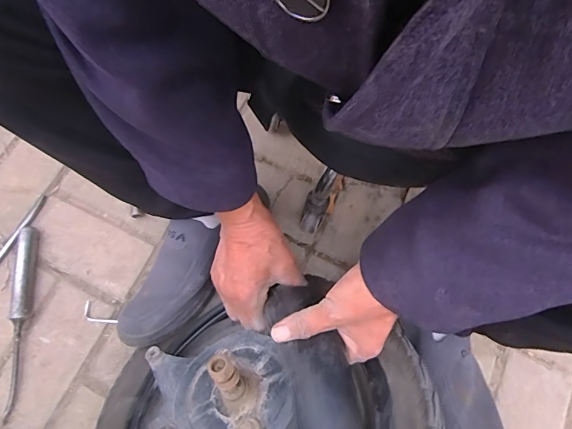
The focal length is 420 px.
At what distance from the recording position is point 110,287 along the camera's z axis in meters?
0.586

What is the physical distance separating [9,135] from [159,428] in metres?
0.544

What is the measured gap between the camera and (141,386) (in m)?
0.473

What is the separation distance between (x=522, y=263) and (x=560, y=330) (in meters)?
0.158

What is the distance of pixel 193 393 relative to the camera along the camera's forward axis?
415 mm

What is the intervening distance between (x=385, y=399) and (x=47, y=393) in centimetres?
43.7

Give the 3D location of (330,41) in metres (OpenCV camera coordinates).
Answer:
(0.014, -0.056, 0.138)

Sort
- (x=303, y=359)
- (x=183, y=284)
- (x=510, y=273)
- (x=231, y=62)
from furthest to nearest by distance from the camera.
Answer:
(x=183, y=284) → (x=303, y=359) → (x=231, y=62) → (x=510, y=273)

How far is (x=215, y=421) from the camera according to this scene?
38.9 cm

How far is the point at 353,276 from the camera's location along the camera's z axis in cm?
34.7

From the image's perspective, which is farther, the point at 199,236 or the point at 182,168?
the point at 199,236

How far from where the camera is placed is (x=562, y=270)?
267mm

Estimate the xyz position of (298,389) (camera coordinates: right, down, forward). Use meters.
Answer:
(0.009, 0.142, 0.338)

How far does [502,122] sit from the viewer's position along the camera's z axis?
15.4cm

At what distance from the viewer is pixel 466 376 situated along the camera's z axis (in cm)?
51.2

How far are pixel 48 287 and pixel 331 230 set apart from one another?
0.424 m

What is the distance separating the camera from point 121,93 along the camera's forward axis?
27.2cm

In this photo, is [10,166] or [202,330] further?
[10,166]

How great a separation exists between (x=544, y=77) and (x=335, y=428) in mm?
274

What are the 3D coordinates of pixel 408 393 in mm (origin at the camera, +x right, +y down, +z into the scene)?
(110, 163, 387)

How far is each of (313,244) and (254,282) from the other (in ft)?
0.770

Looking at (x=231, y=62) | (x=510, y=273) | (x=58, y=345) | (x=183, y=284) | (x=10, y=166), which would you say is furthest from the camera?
(x=10, y=166)

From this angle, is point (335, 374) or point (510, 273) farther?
point (335, 374)
